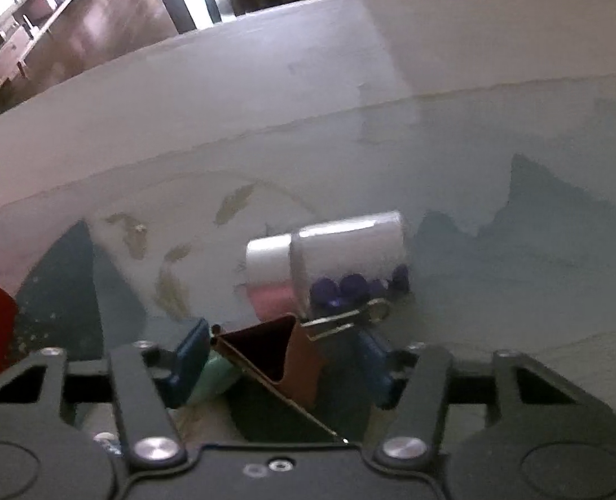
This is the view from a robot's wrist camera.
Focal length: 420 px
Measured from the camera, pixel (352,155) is 24.6 centimeters away.
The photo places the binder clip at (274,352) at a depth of 13.8 centimeters.
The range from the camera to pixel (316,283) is 17.2 centimeters.
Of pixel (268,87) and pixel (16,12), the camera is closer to pixel (268,87).
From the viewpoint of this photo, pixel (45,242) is 26.8 centimeters away.
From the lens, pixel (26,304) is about 24.1 centimeters away.
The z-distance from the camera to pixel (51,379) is 7.2 centimeters.
